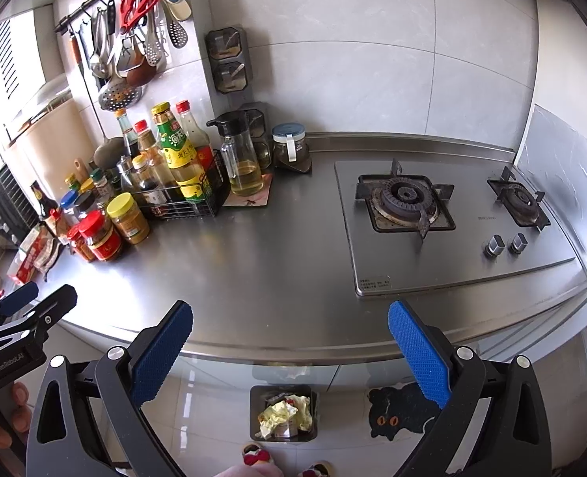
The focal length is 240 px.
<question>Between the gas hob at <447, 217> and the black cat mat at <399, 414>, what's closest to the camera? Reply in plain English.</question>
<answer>The gas hob, it seems.</answer>
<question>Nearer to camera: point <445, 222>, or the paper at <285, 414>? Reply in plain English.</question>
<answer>Point <445, 222> sits closer.</answer>
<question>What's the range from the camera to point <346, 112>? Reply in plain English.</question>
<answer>About 24.1 inches from the camera.</answer>
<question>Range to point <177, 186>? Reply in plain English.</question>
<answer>Roughly 18.5 inches from the viewpoint.</answer>
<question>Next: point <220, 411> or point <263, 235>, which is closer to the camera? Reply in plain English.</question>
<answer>Point <263, 235> is in front.</answer>
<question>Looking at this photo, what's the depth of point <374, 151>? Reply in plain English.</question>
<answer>The depth is 26.4 inches.</answer>
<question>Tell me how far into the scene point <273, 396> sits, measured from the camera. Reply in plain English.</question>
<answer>The camera is 26.7 inches from point <273, 396>.</answer>
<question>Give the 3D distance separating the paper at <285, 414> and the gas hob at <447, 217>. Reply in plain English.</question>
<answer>About 27.5 inches.</answer>
